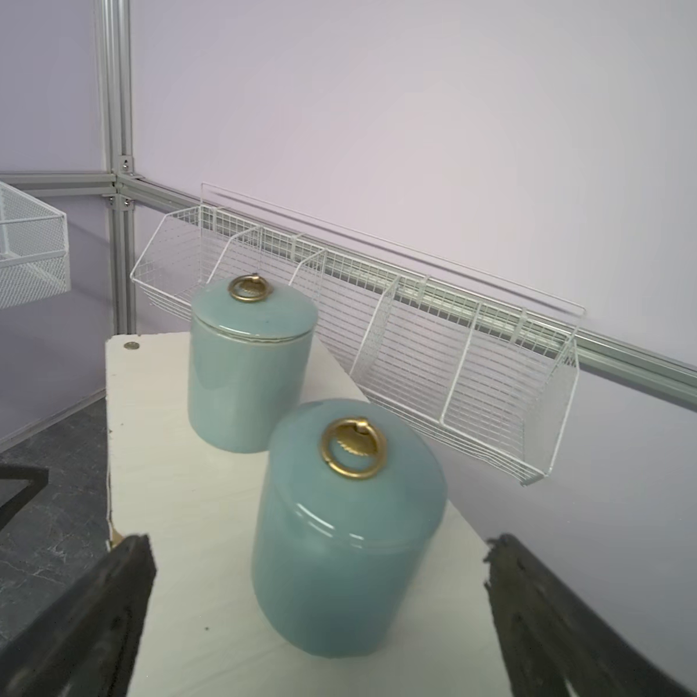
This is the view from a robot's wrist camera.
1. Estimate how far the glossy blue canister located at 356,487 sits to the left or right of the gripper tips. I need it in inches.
The off-center distance of the glossy blue canister located at 356,487 from the gripper centerline is 0.5 in right.
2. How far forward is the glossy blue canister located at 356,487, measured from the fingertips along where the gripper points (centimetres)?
Measured along the approach axis, the fingertips are short of the glossy blue canister located at 356,487 by 4.1 cm.
